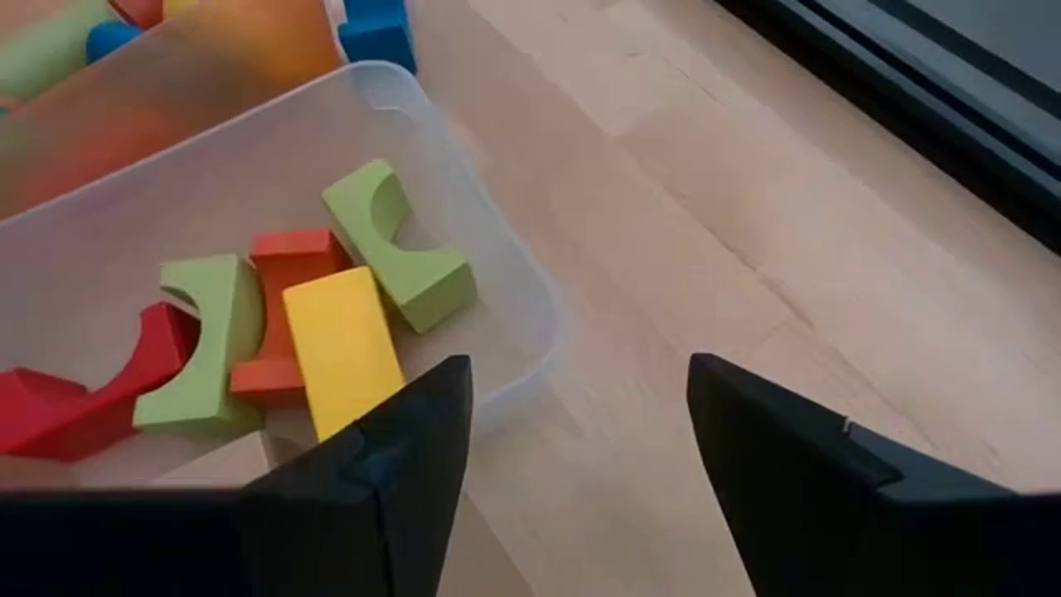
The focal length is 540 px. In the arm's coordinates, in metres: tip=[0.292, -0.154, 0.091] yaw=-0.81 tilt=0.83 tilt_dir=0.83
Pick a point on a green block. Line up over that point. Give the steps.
Green block: pixel (425, 279)
Spot straight below the gripper: (582, 472)
Gap right in the image ≈ -0.055 m
Gap up in the image ≈ 0.062 m
Image right, in the arm's axes = (cos(yaw), sin(yaw)) = (cos(-0.81), sin(-0.81)) = (0.689, -0.724)
Image up, in the arm's axes = (-sin(yaw), cos(yaw)) = (0.724, 0.689)
Move = gap right × image right + gap up × image up = -0.055 × (0.689, -0.724) + 0.062 × (0.724, 0.689) = (0.007, 0.083) m
New position = tip + move = (0.292, -0.154) + (0.007, 0.083) = (0.299, -0.071) m
Length of the move = √(0.007² + 0.083²) = 0.083 m
Lined up to begin with (within 0.02 m)? 0.083 ≥ 0.02, so no
